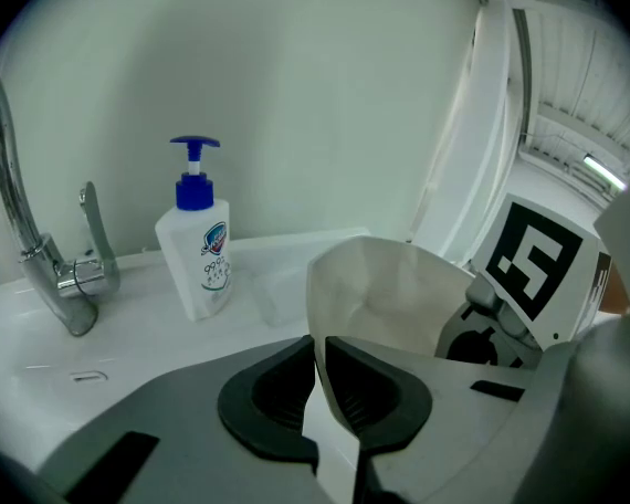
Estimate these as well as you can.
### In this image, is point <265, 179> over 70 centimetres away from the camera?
No.

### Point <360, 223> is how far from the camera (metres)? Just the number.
0.536

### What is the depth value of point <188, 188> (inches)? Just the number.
4.3

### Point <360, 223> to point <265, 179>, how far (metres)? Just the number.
0.335

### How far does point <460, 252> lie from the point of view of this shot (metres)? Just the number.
1.491

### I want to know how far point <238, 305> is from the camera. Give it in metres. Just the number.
0.191

